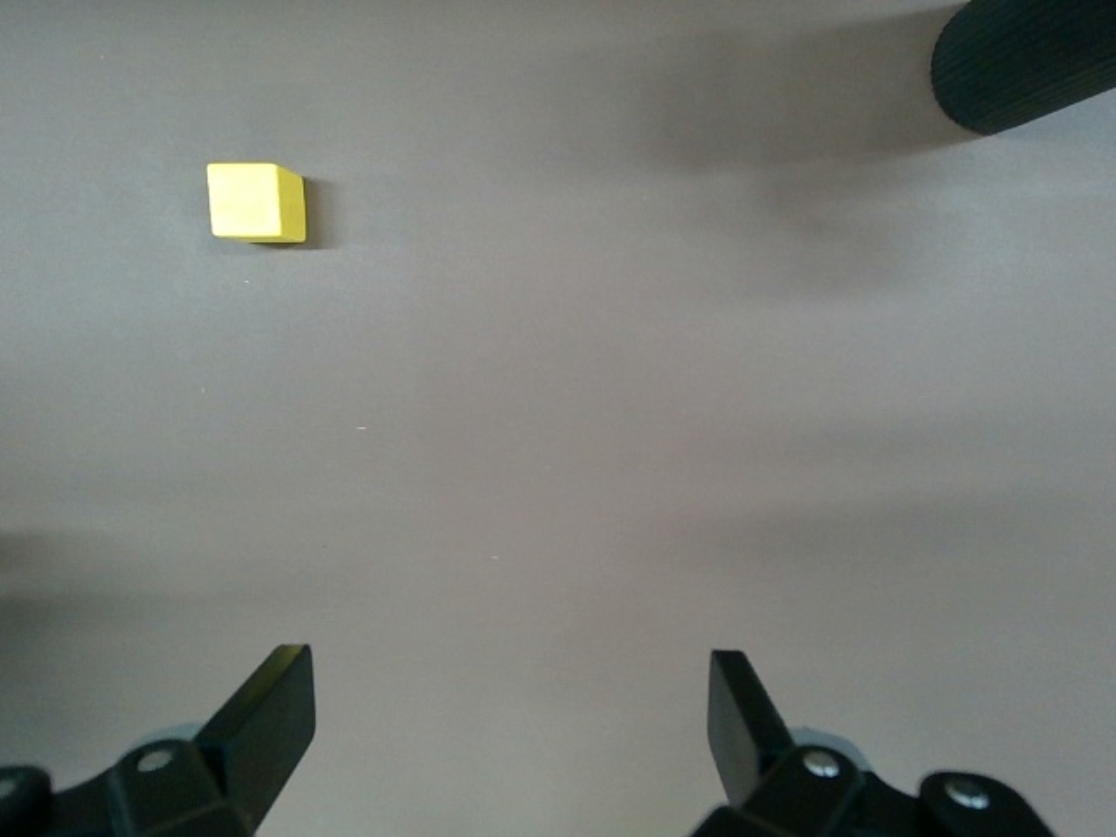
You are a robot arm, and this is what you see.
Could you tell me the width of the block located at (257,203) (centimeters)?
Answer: Looks like 7 centimeters.
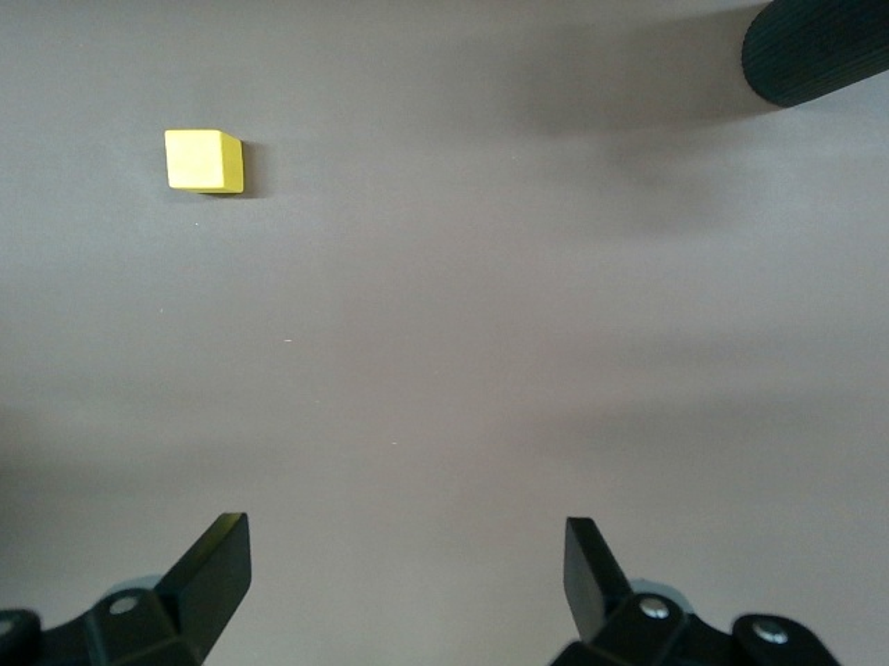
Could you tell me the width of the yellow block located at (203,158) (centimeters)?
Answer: Looks like 7 centimeters.
